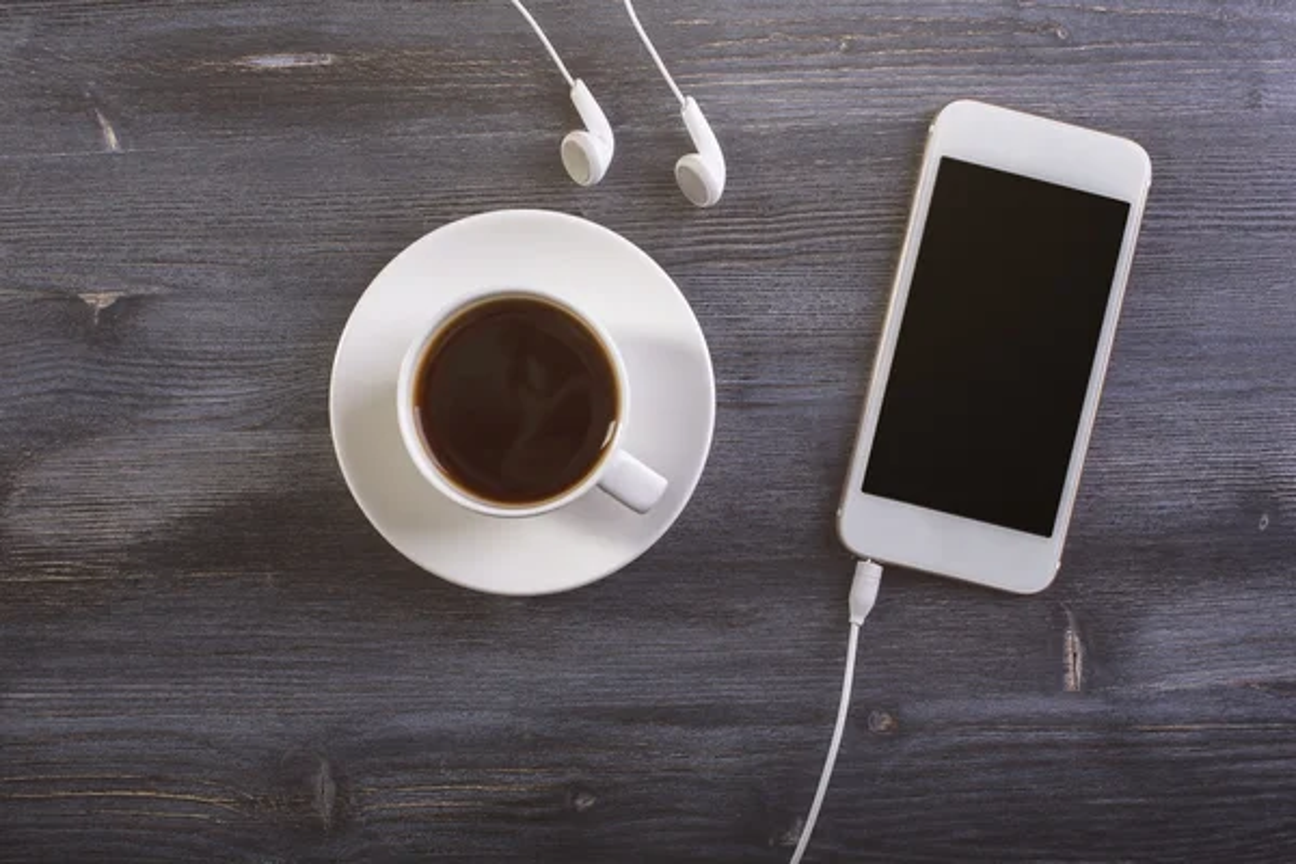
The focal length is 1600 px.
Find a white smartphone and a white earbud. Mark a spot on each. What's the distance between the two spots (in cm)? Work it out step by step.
White smartphone: at (994, 348), depth: about 44.2 cm
White earbud: at (703, 160), depth: about 43.0 cm
Gap in the image plane: about 9.5 cm
Depth gap = 44.2 - 43.0 = 1.2 cm
Straight-line distance = sqrt(gap in the image plane^2 + depth gap^2) = sqrt(9.5^2 + 1.2^2) = 9.6 cm
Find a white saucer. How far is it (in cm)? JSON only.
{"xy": [649, 426], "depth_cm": 42.3}
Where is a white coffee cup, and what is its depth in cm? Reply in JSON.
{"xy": [603, 469], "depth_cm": 38.9}
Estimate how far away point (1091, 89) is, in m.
0.448
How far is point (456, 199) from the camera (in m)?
0.445
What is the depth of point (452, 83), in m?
0.446
